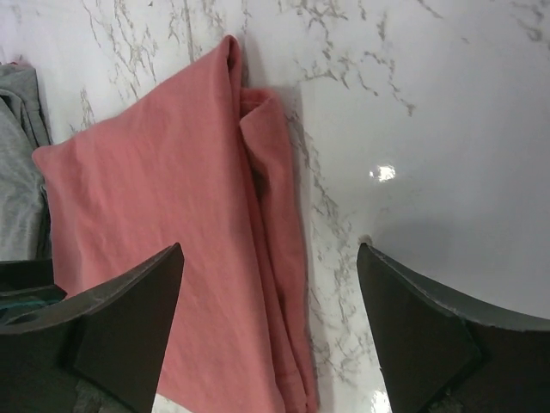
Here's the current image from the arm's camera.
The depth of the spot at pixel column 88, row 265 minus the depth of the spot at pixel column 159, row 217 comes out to 4 cm.
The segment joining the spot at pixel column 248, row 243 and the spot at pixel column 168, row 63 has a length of 13 cm.
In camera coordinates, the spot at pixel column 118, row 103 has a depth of 26 cm.
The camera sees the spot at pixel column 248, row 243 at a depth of 16 cm.
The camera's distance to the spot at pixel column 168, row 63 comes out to 21 cm.
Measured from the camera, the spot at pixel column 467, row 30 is 11 cm away.
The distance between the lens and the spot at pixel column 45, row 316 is 8 cm.
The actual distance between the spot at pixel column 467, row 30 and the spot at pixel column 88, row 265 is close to 26 cm.
